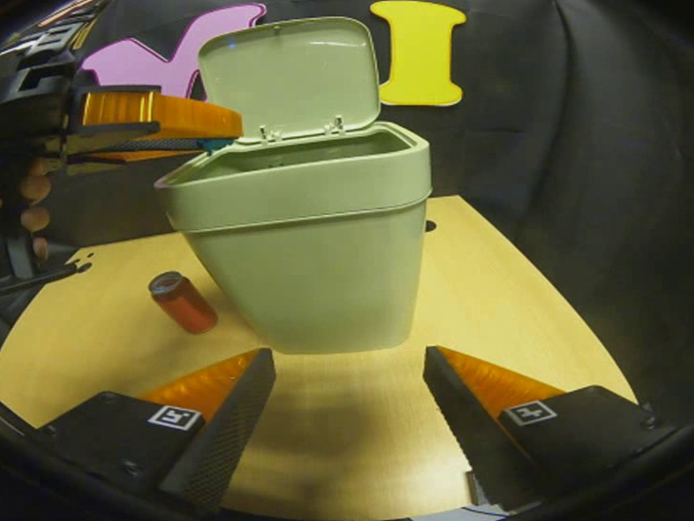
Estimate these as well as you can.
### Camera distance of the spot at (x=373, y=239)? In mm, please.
191 mm

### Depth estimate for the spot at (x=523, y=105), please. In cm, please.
42.0 cm

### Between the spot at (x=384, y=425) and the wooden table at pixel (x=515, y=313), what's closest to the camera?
the spot at (x=384, y=425)

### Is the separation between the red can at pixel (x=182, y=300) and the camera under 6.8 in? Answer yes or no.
no

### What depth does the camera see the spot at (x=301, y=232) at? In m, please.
0.183 m

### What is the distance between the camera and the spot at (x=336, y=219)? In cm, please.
17.6 cm

